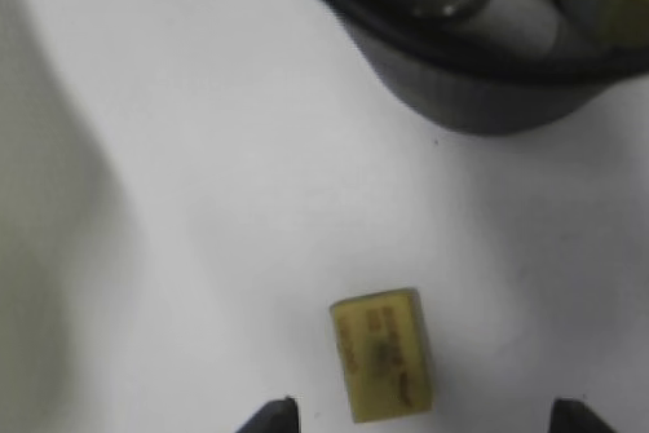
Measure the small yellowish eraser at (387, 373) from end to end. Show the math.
Physical span ≈ 3.3 cm
Opposite edges: (373, 295), (395, 416)
Span in the image = √((395 − 373)² + (416 − 295)²) = 123 px
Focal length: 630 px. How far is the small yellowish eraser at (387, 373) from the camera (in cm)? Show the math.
Depth = focal length × physical span / span in the image = 630 × 3.3 / 123 = 16.9 cm
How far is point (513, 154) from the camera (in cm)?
16.8
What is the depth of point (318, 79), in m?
0.17
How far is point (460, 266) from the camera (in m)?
0.17
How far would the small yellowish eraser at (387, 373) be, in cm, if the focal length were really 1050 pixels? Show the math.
Depth = focal length × physical span / span in the image = 1050 × 3.3 / 123 = 28.2 cm
